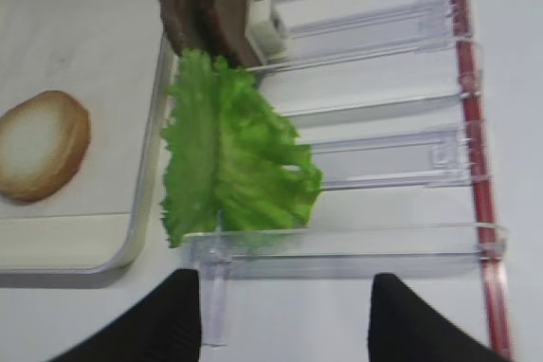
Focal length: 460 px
Input: If objects were handed over in order from the top of the image to the bottom, which of the lettuce or the red strip would be handed over last?
Output: the red strip
Input: If the lettuce and the red strip are sorted by x with reverse=False, which ends up last, the lettuce or the red strip?
Output: the red strip
Input: Dragging a cursor across the photo from the right edge to the left edge, which would it pass first, the lettuce or the red strip?
Output: the red strip
